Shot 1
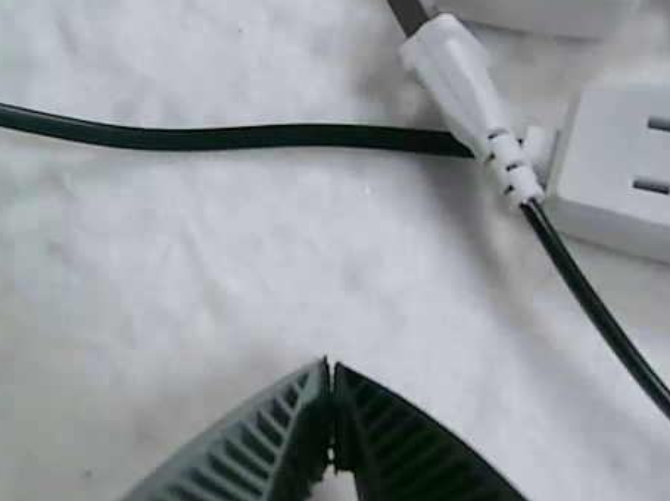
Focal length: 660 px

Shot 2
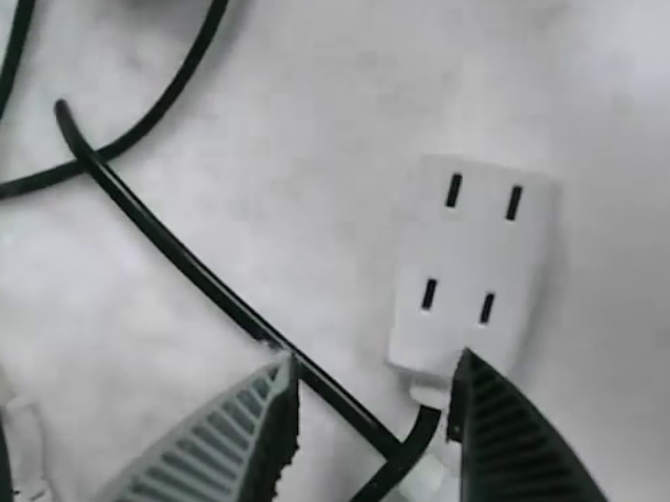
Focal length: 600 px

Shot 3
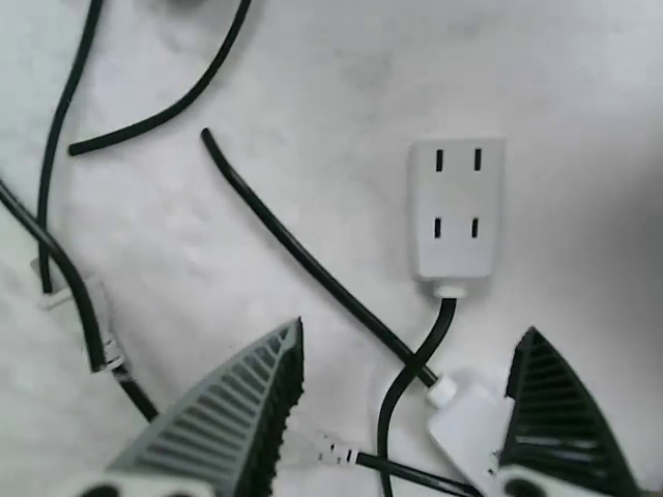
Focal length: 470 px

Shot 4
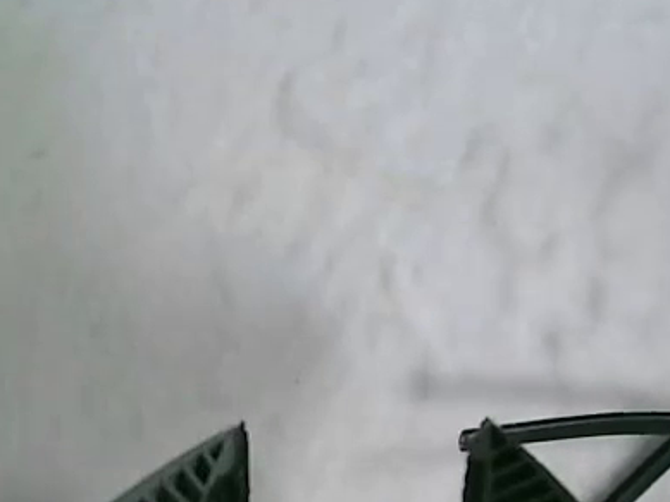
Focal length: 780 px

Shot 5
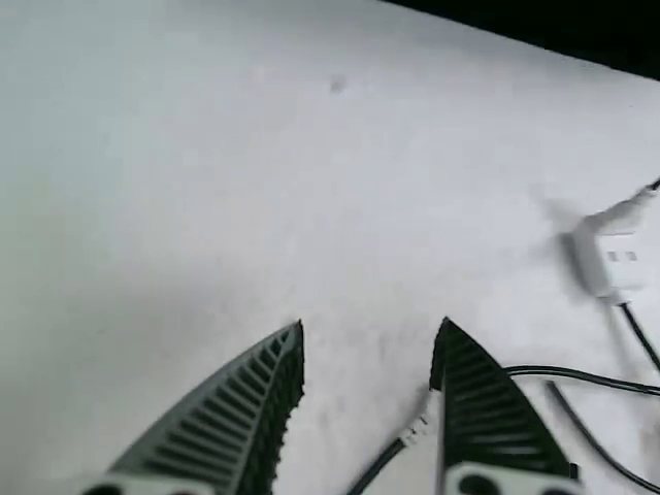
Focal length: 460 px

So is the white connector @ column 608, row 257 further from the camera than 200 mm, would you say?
yes
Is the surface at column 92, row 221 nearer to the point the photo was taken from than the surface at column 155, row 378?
no
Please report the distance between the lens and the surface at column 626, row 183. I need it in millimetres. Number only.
322
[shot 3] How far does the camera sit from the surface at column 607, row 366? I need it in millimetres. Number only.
171
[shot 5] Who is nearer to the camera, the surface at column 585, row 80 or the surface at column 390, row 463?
surface at column 390, row 463
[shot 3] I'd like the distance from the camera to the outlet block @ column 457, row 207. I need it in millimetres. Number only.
161
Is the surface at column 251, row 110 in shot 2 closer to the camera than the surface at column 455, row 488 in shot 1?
no
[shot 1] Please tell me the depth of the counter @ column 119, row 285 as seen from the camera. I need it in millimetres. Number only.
153
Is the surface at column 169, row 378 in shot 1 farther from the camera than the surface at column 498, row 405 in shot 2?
yes
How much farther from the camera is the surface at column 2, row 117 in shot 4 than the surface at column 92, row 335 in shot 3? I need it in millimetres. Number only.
34
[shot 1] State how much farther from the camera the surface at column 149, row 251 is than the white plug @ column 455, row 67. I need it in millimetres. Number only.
20
